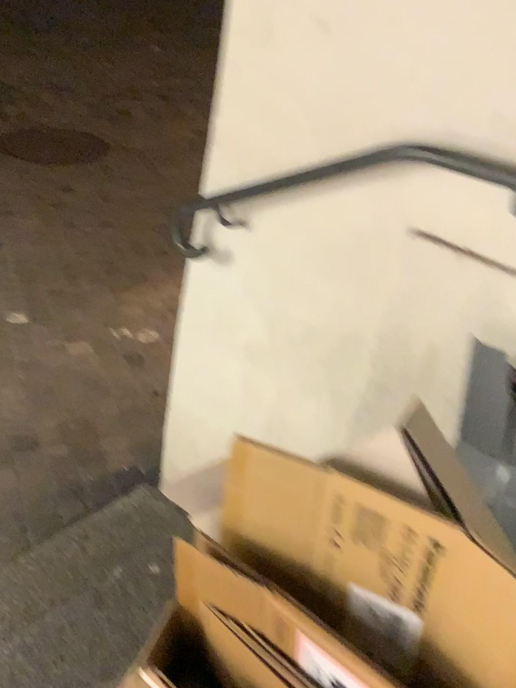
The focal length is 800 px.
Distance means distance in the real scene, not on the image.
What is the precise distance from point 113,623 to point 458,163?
126 centimetres

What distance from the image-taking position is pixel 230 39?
1.69m

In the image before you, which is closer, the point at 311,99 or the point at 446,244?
the point at 446,244

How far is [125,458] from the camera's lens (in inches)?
104

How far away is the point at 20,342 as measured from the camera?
10.5 feet

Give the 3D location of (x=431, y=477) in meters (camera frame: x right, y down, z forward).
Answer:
(0.22, 0.17, 1.01)

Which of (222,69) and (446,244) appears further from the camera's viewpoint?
(222,69)

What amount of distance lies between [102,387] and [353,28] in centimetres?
184

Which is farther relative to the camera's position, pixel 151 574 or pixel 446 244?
pixel 151 574

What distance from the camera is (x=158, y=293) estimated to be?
361 centimetres

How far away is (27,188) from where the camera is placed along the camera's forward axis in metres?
4.76

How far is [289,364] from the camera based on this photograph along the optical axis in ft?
6.17

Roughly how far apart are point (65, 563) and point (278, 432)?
69cm

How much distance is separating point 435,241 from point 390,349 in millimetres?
257

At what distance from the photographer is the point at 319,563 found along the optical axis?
98 centimetres

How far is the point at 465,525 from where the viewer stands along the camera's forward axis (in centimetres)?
93

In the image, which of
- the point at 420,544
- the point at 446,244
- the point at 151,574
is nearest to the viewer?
the point at 420,544

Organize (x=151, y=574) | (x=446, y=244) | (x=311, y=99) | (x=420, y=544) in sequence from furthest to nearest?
(x=151, y=574)
(x=311, y=99)
(x=446, y=244)
(x=420, y=544)

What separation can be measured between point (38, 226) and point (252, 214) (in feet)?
8.93

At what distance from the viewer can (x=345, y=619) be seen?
980 millimetres

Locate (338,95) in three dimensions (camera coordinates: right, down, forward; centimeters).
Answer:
(16, -50, 159)

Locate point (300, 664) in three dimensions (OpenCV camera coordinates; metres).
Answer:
(0.05, 0.37, 0.92)

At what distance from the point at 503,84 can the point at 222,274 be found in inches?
32.3
